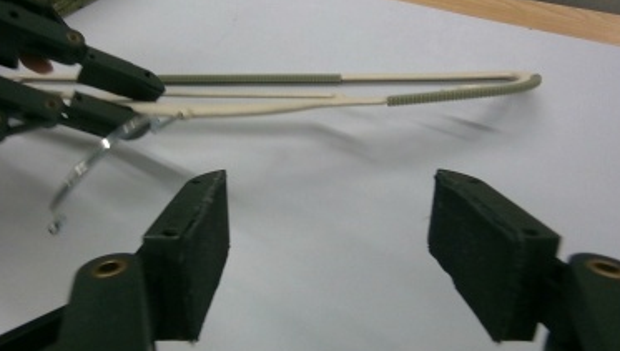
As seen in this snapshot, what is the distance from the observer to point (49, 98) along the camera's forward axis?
0.533 ft

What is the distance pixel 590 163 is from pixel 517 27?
15.0 centimetres

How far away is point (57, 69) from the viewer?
307mm

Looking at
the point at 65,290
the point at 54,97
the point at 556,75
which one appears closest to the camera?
the point at 54,97

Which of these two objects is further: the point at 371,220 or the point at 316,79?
the point at 316,79

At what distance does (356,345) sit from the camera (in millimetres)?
164

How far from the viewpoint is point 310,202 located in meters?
0.213

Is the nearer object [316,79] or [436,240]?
[436,240]

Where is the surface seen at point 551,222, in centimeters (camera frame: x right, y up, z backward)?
(12.9, -2.5, -19.7)

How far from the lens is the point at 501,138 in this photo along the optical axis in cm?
23.5

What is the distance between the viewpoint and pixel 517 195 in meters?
0.208

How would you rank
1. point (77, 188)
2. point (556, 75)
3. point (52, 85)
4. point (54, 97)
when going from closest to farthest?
point (54, 97)
point (77, 188)
point (556, 75)
point (52, 85)

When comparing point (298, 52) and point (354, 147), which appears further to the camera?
point (298, 52)

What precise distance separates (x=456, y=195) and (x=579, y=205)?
0.159 m

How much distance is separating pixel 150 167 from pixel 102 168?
3.3 cm

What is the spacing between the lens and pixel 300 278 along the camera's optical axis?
18.5 centimetres

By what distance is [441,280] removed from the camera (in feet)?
0.593

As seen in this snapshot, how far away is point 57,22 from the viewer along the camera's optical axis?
0.576ft

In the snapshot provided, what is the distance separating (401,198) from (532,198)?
2.87 inches

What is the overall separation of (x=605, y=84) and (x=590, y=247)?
142mm

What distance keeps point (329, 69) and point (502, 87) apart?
0.126m

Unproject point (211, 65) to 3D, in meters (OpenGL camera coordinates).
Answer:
(-0.083, 0.093, -0.302)

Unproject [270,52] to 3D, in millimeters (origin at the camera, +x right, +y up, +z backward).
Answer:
(-34, 106, -310)
